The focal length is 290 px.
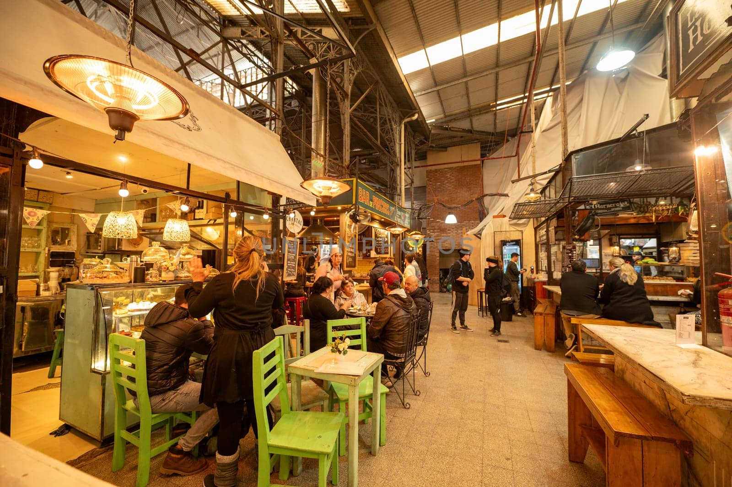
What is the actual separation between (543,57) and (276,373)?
35.5 ft

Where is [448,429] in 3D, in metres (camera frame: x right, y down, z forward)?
(0.82, 1.85, 2.93)

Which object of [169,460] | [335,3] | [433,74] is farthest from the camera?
[433,74]

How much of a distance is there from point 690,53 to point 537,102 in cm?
1142

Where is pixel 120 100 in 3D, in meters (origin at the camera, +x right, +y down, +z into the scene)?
(-1.30, -0.76, 1.57)

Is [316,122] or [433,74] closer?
[316,122]

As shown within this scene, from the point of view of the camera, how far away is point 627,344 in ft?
6.28

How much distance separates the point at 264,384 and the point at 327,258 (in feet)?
15.0

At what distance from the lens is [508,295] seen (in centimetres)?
898

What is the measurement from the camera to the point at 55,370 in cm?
433

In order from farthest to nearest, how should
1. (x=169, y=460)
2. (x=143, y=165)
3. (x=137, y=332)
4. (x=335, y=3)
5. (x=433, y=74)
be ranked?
(x=433, y=74)
(x=335, y=3)
(x=143, y=165)
(x=137, y=332)
(x=169, y=460)

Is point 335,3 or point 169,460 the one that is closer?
point 169,460

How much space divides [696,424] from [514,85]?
11.1m

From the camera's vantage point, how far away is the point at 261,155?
403cm

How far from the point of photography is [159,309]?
7.72 feet

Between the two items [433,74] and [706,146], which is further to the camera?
[433,74]

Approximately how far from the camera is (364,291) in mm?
8445

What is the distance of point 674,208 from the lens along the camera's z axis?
584cm

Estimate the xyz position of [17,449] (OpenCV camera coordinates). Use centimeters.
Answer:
(-104, 61, 88)

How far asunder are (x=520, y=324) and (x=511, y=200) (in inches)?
162

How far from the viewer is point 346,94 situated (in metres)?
7.41

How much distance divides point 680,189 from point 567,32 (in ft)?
17.2

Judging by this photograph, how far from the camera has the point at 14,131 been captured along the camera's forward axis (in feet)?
7.66
